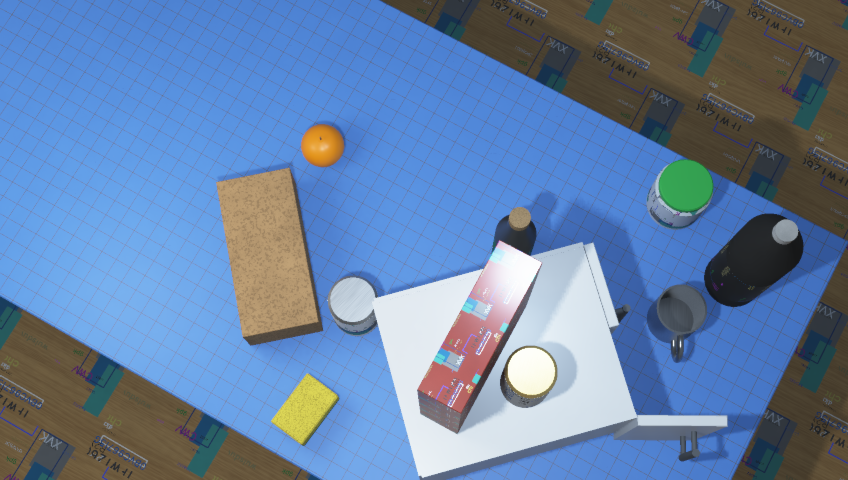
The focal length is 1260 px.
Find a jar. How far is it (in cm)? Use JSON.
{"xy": [680, 194], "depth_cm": 186.5}
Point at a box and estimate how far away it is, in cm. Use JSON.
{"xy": [269, 257], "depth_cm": 187.7}
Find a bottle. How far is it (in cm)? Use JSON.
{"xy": [754, 260], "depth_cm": 170.3}
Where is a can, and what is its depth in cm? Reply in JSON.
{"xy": [353, 305], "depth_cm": 183.2}
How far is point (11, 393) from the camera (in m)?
2.572
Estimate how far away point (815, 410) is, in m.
2.546
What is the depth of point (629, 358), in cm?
192.0
